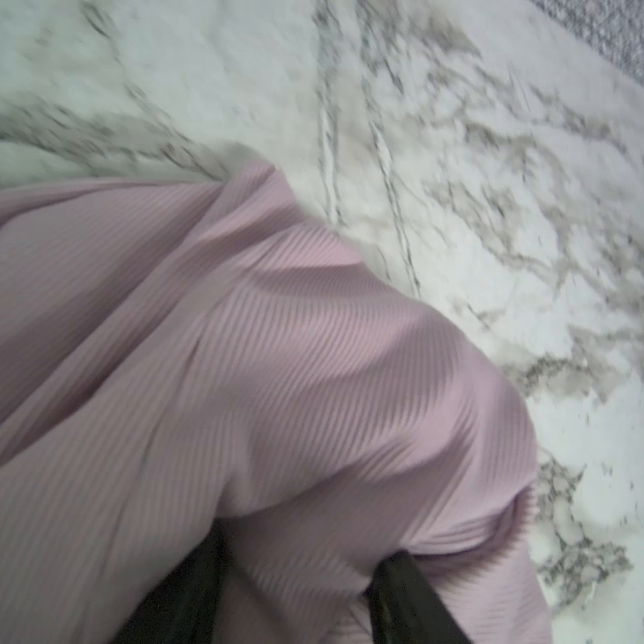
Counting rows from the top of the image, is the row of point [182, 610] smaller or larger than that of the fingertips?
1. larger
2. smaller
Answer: 1
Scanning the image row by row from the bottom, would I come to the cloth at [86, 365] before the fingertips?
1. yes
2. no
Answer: 2
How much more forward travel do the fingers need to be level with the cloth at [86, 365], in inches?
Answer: 0.8 in
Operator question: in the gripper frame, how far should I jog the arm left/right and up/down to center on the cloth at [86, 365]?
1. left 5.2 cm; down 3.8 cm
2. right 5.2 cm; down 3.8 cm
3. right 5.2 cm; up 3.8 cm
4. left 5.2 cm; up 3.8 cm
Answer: 4
